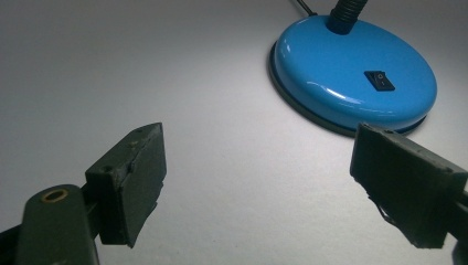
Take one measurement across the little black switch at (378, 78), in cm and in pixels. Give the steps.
Physical span ≈ 2.0 cm
Edge pixels: (373, 71), (387, 91)
Span in pixels = sqrt((387 - 373)^2 + (91 - 71)^2) = 24 px
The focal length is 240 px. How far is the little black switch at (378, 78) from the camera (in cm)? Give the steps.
Depth = focal length * physical span / span in pixels = 240 * 2.0 / 24 = 20.0 cm
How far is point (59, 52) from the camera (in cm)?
20.0
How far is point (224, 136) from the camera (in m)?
0.17
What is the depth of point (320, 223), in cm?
13.7
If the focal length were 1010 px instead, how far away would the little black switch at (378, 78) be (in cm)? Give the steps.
Depth = focal length * physical span / span in pixels = 1010 * 2.0 / 24 = 84.2 cm
